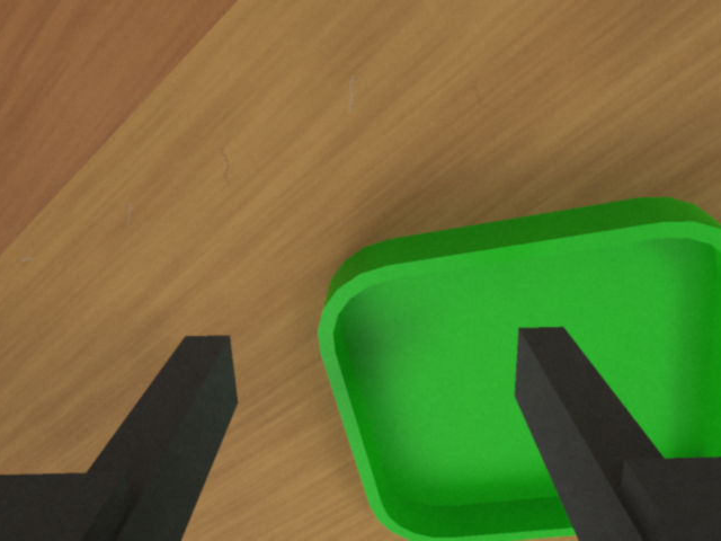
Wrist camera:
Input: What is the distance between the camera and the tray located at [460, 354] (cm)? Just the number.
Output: 19.1
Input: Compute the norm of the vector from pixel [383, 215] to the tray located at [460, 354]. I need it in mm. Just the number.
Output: 56
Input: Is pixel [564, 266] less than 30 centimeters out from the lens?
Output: yes
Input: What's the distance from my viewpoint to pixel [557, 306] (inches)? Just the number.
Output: 7.0
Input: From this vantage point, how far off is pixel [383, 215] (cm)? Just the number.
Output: 17.2
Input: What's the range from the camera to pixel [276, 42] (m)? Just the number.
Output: 0.150
